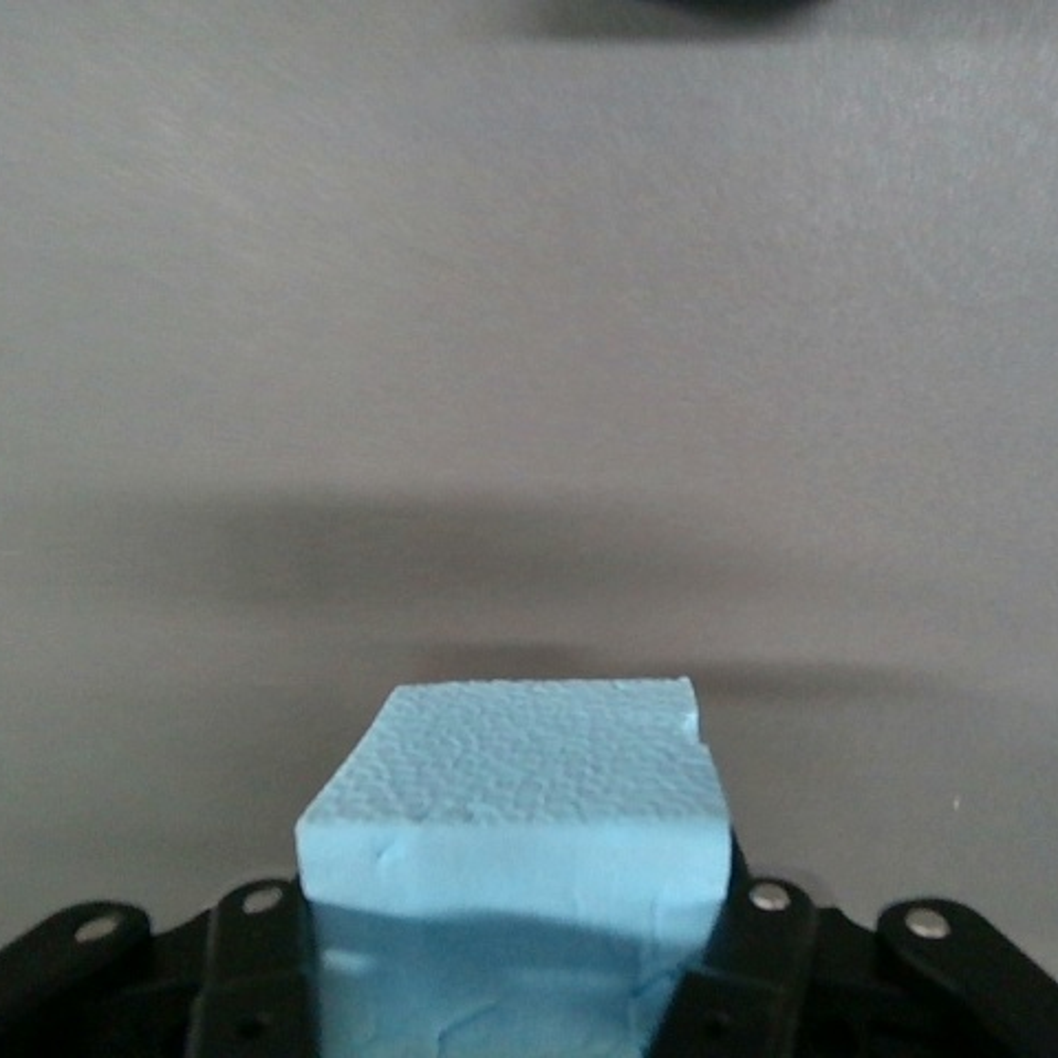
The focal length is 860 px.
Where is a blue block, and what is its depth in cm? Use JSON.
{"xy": [514, 854], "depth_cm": 12.5}
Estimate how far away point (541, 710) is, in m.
0.166
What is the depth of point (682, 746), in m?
0.145
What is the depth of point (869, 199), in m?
0.205
